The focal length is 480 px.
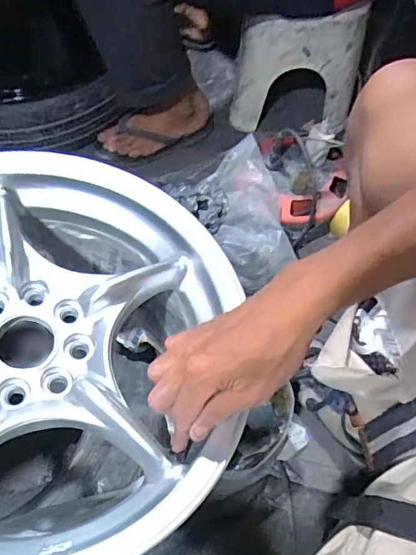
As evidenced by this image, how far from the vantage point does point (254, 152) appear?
0.868 m

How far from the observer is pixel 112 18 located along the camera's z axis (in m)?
0.758

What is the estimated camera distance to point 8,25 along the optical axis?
0.832 metres

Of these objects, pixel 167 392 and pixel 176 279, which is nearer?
pixel 167 392

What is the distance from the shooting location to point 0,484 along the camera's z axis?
638 mm

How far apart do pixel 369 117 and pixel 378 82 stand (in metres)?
0.032

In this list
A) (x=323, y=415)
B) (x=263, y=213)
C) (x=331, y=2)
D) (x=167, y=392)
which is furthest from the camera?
(x=331, y=2)

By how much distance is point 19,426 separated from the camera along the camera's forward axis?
36.5cm

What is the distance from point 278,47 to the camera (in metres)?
0.954

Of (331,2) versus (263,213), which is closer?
(263,213)

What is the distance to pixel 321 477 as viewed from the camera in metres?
0.685

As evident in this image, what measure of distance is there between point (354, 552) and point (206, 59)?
109.7 cm

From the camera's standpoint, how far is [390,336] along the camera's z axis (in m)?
0.508

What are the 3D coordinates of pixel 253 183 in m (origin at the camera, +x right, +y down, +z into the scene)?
(0.069, -0.151, 0.859)

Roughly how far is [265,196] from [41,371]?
0.554 meters

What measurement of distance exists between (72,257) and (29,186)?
11.6cm

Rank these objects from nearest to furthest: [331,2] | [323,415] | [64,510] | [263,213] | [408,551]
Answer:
1. [408,551]
2. [64,510]
3. [323,415]
4. [263,213]
5. [331,2]

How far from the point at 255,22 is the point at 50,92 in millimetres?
388

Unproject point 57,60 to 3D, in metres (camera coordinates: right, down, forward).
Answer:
(-0.283, -0.387, 0.900)

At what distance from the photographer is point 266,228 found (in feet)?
2.731

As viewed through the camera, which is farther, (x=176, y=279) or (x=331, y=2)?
(x=331, y=2)

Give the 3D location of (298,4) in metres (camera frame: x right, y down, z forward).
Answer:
(0.141, -0.453, 0.906)

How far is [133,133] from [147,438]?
0.751m
